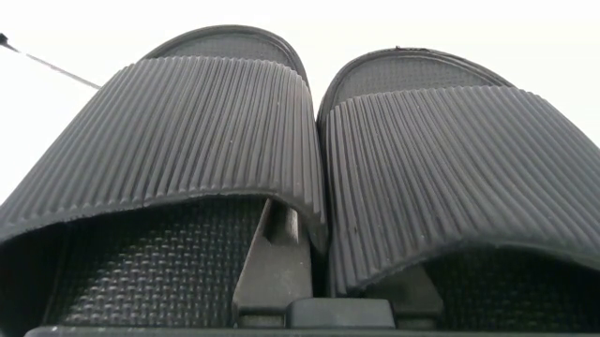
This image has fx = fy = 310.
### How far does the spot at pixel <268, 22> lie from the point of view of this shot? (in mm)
I'd estimate 376 millimeters.

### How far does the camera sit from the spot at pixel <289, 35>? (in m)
Approximately 0.359 meters.

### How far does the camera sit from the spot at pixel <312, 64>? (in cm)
It's 32.8 centimeters away.

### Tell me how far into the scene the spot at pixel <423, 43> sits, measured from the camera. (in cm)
34.9 centimeters or so.

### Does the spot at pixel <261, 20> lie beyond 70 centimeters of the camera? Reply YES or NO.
NO

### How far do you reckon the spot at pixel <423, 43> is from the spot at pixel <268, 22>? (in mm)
Straight line: 187 millimeters.

